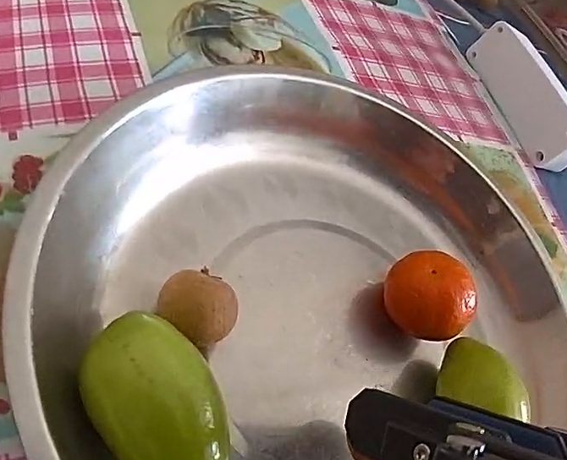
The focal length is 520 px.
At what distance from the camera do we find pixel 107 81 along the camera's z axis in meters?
0.221

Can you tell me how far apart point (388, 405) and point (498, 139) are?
26.2cm

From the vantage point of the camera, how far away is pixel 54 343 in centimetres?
12.8

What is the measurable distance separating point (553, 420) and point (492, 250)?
0.276 feet

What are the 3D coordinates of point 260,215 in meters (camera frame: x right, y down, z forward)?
(-0.009, -0.006, 0.208)

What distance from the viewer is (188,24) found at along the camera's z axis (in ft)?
0.862

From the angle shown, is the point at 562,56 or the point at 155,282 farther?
the point at 562,56

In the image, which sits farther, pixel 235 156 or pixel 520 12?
pixel 520 12

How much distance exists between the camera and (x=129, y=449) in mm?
119

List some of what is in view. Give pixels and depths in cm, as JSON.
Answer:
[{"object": "steel plate", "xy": [134, 160], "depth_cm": 17.7}, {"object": "brown longan", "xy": [198, 309], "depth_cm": 15.2}, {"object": "white box", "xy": [532, 95], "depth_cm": 34.1}]

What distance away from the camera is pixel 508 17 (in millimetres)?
513

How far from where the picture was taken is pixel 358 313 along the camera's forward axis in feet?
0.671

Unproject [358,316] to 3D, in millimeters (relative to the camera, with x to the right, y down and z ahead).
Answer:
(30, 34, 203)

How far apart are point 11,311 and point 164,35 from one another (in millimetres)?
179

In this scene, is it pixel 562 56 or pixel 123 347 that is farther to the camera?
pixel 562 56

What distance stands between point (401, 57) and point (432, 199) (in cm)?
13.5

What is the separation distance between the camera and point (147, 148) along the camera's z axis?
18.1 centimetres

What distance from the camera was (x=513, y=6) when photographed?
555mm
